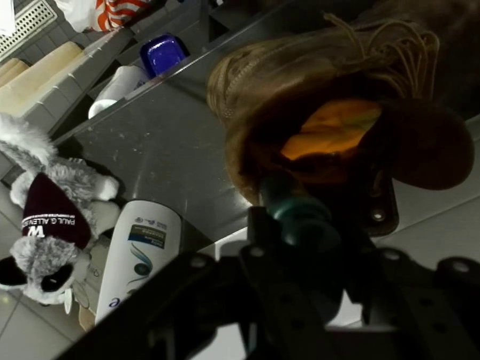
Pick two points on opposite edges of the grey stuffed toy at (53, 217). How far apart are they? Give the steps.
True span ≈ 16.5 cm
Endpoints: (47, 136), (60, 303)
Span in the image = √((60 - 47)² + (303 - 136)²) = 168 px
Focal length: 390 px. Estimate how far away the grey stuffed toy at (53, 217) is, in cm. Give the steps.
Distance from the camera = focal length × true span / span in the image = 390 × 16.5 / 168 = 38.3 cm
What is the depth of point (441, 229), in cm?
33.8
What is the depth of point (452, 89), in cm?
35.2
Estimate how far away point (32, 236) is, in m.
0.371
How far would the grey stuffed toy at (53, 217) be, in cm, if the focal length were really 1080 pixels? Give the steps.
Distance from the camera = focal length × true span / span in the image = 1080 × 16.5 / 168 = 106.1 cm
